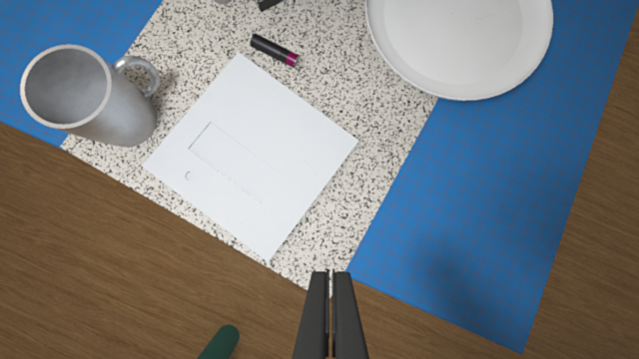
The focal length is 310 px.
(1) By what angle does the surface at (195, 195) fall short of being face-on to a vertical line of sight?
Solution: 0°
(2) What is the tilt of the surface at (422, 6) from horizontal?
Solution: 0°
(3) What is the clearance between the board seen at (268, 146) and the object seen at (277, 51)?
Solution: 15 millimeters
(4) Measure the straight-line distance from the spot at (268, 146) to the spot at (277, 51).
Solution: 124 millimeters
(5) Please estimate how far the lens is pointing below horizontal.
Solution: 83°
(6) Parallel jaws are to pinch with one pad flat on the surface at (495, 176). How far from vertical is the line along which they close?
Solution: 0°
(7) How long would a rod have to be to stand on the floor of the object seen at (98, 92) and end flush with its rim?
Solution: 101 millimeters
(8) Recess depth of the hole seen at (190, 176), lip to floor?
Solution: 4 millimeters
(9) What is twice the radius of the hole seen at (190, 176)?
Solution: 12 millimeters
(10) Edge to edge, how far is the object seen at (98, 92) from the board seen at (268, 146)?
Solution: 19 millimeters
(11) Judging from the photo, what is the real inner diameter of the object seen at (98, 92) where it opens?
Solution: 76 millimeters
